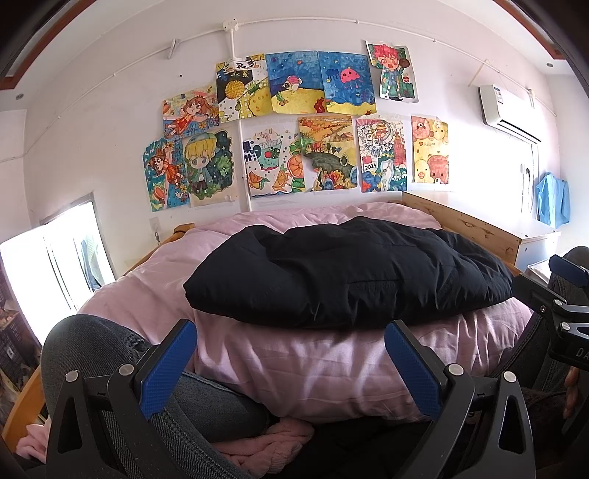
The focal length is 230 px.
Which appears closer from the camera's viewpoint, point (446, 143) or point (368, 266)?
point (368, 266)

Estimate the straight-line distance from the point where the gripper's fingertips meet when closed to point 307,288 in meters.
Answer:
0.12

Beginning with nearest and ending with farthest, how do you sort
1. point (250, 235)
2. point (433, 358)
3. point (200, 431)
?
point (433, 358)
point (200, 431)
point (250, 235)

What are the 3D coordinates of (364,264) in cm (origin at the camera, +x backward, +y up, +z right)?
(-26.0, -1.1, 8.9)

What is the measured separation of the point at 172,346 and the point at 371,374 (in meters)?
0.24

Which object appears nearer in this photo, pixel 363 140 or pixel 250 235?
pixel 250 235

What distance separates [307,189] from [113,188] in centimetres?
109.4

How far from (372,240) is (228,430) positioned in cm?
32.2

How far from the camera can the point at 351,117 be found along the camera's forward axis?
0.88 metres

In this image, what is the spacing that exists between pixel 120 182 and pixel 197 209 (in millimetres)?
519

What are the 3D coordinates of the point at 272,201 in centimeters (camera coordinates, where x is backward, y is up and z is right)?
(-104.8, 25.3, -8.4)

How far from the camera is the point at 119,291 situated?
1.056 ft

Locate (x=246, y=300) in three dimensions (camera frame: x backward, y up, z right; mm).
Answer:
(-235, -48, -46)

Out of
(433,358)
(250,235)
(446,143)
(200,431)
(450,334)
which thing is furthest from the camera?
(446,143)

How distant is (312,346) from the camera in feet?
0.86

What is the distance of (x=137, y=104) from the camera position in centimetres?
78.2

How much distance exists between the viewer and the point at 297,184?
102.0 cm

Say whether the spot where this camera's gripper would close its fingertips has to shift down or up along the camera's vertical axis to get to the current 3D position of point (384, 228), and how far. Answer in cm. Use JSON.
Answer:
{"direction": "up", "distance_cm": 7.6}

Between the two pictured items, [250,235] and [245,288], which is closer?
[245,288]

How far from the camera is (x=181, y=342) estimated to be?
88 millimetres

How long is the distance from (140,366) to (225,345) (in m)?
0.23

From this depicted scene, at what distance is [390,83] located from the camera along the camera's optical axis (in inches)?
30.91

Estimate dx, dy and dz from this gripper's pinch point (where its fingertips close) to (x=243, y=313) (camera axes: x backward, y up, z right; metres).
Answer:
(-0.108, -0.029, -0.051)

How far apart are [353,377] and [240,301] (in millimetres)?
163

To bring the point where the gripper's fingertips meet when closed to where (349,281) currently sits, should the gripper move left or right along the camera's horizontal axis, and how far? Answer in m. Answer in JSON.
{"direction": "right", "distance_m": 0.067}

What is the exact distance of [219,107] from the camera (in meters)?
0.84

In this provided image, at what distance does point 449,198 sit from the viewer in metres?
0.81
